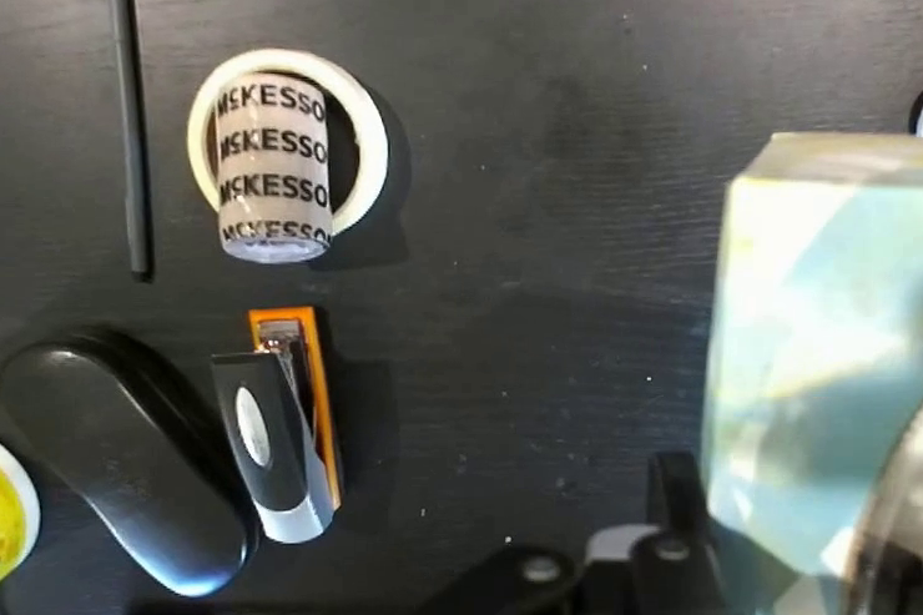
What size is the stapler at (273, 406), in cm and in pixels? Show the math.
Actual span: about 12.8 cm
Endpoints: (258, 309), (296, 542)
Span in the image = sqrt((296 - 258)^2 + (542 - 309)^2) = 236 px
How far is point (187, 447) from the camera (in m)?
0.496
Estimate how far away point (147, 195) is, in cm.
48.8
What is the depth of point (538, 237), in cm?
48.9
